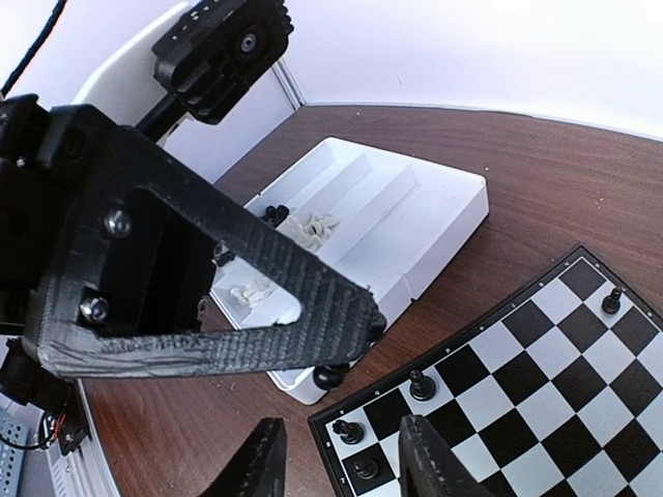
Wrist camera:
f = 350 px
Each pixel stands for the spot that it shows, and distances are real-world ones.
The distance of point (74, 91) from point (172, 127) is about 582 mm.
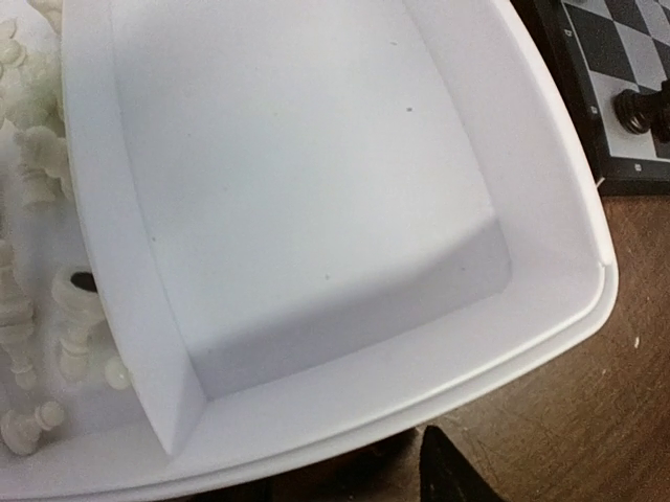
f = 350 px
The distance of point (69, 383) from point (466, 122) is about 146 mm.
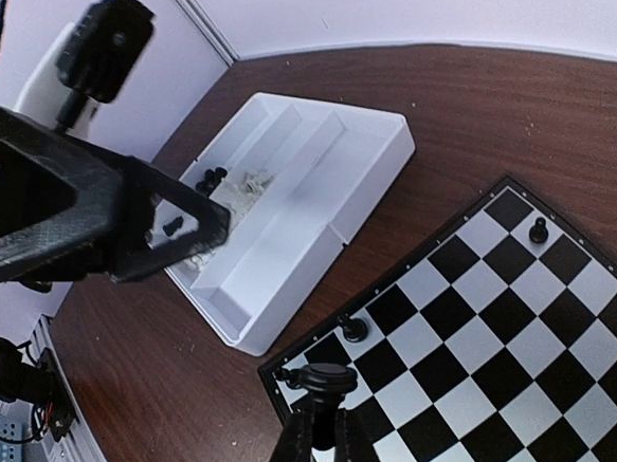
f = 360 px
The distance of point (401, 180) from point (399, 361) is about 183 mm.
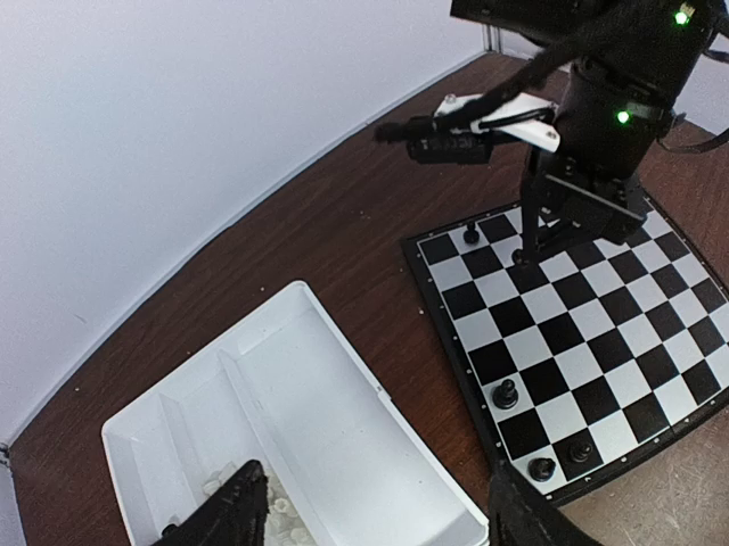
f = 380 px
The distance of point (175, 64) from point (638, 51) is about 451 mm.
